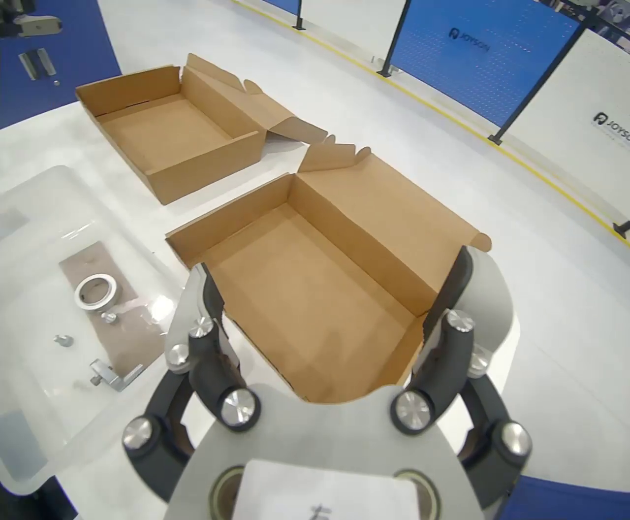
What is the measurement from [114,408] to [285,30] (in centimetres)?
413.4

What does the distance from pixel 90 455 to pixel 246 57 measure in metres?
3.132

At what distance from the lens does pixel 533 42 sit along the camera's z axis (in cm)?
180.6

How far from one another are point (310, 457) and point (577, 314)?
214.8cm

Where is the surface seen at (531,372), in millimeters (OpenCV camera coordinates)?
(1082, 645, 1151)

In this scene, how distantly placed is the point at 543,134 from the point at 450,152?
39.06 inches

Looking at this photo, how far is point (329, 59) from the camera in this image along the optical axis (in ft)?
8.939

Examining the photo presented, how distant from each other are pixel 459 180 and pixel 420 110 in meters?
1.063

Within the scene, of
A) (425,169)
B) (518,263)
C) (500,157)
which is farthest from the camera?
(500,157)

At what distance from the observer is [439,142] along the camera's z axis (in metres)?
2.171

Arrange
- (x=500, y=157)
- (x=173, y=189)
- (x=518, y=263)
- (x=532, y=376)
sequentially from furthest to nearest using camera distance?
(x=500, y=157) > (x=518, y=263) > (x=532, y=376) > (x=173, y=189)

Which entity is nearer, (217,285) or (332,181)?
(217,285)

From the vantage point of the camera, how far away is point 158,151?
444 millimetres

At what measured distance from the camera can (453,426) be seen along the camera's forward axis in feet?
0.984

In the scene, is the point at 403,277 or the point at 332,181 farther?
the point at 332,181

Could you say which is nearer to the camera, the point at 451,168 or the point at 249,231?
the point at 249,231

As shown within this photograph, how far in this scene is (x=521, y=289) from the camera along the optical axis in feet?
4.645

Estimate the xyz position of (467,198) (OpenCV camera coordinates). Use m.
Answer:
(1.121, -0.375, 1.794)

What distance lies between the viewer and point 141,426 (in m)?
0.063

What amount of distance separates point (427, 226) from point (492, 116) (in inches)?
108.80

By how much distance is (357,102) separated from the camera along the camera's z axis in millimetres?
2283

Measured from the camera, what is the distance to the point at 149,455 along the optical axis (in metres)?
0.058

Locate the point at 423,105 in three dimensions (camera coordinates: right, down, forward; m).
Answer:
(1.115, -1.553, 2.540)
